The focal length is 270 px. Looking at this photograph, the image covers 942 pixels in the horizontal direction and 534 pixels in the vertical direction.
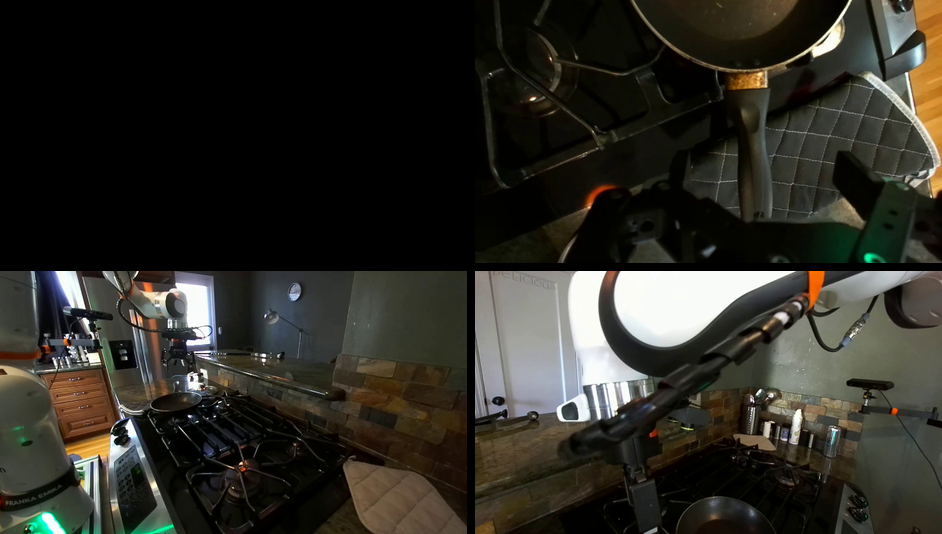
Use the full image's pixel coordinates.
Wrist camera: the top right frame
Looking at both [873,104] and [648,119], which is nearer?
[648,119]

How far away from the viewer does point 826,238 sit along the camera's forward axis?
0.088 metres

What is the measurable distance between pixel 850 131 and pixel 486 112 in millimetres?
399

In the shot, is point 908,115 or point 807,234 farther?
point 908,115

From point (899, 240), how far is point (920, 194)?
0.053 meters

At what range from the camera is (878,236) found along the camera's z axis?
78 millimetres

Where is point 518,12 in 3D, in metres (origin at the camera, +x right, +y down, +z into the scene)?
(-0.197, -0.123, 0.275)

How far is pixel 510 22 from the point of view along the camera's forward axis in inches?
10.74

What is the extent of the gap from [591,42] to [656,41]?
6.9 cm

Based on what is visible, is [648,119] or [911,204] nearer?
[911,204]

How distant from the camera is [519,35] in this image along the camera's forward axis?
0.273m

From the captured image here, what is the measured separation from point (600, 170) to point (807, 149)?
26.1 centimetres

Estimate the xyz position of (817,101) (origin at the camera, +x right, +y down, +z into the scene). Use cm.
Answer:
(13.0, -3.8, 32.4)

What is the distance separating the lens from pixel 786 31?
25.5 centimetres

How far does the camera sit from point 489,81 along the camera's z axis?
0.242 meters

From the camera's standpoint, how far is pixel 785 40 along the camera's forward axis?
0.250 metres

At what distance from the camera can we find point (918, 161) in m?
0.364

